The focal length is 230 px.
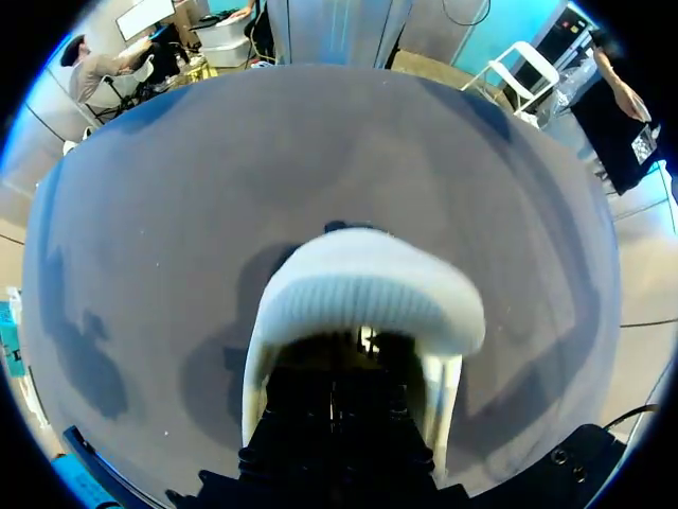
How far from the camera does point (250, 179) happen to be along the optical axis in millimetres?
158

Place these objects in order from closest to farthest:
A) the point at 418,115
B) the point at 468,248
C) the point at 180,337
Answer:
the point at 180,337 → the point at 468,248 → the point at 418,115

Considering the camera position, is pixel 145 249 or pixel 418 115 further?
pixel 418 115

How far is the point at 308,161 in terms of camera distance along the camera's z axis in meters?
0.164

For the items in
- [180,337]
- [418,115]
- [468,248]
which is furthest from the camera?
[418,115]

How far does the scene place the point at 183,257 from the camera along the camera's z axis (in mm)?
144

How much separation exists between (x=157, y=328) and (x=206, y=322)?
0.052 meters

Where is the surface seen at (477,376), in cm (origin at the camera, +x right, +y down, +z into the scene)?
(12.0, 10.1, 14.6)

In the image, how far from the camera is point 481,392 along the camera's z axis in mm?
143

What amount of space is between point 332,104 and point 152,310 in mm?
244

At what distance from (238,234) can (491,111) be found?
0.344 metres

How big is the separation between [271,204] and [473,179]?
18.2 centimetres

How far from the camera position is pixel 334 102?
17.8 centimetres

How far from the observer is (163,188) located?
0.151 metres

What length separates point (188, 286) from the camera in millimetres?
141

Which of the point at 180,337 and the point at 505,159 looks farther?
the point at 505,159

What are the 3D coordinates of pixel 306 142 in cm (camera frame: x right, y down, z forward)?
(-2.5, -9.7, 16.7)

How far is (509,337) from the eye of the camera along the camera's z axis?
15.4 centimetres

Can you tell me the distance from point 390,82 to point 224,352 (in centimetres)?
30.8

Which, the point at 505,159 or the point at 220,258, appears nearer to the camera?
the point at 220,258

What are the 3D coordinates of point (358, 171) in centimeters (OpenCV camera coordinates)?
(1.7, -6.9, 16.6)

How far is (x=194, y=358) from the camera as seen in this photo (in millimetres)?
132

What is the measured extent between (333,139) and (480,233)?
0.151 metres
